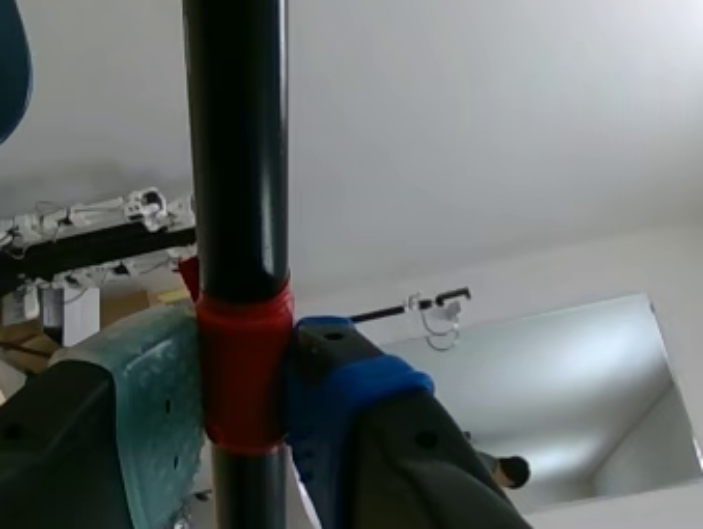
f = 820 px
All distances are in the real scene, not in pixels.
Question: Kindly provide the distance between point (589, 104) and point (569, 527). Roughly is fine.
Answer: About 1.4 meters.

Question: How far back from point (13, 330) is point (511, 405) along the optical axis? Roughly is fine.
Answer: About 0.6 meters.

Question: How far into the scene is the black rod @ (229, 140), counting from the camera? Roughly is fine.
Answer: About 0.1 meters.

